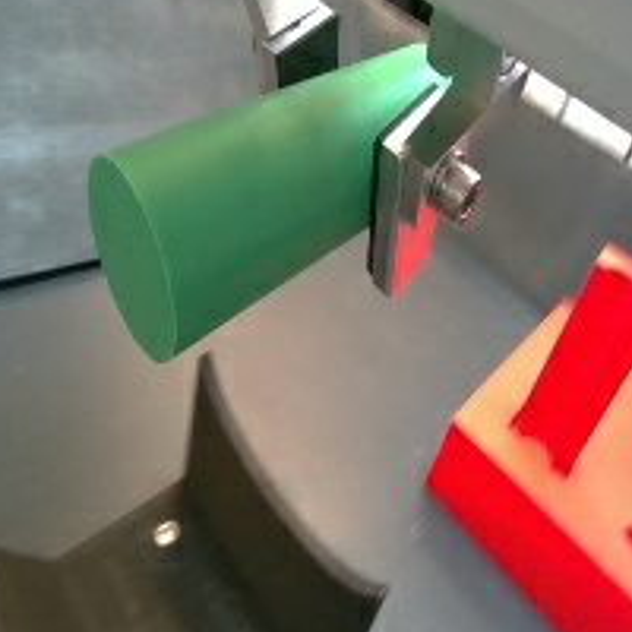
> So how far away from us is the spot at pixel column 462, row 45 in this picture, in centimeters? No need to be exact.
around 10 centimeters
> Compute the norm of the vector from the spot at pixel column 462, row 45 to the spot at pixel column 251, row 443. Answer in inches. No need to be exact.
around 10 inches
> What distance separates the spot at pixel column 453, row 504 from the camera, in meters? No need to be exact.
around 0.32 meters
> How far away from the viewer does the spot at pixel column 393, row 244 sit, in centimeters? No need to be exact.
around 12 centimeters
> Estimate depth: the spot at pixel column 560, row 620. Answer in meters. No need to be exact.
around 0.29 meters
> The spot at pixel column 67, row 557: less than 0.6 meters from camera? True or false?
true
